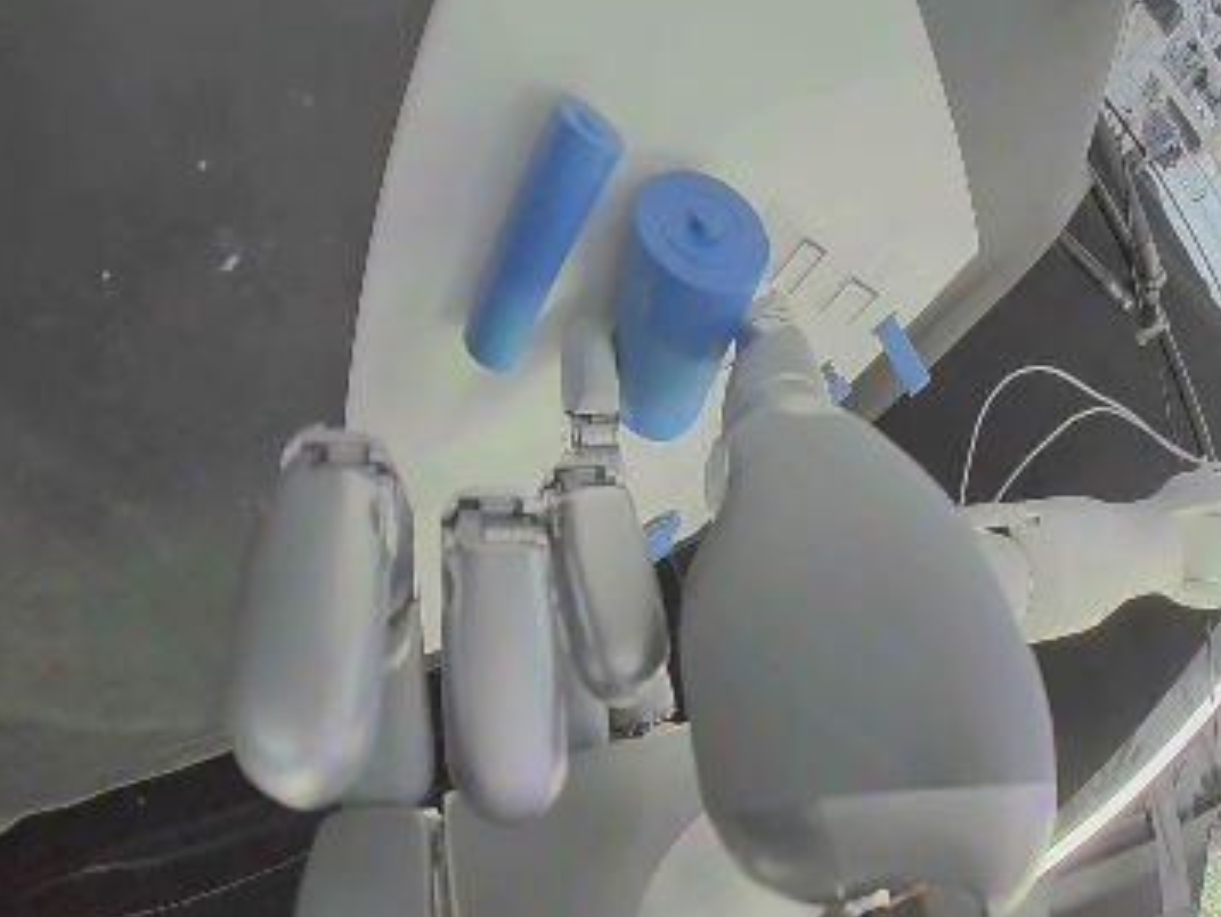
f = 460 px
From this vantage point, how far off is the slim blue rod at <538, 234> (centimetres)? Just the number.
7.9

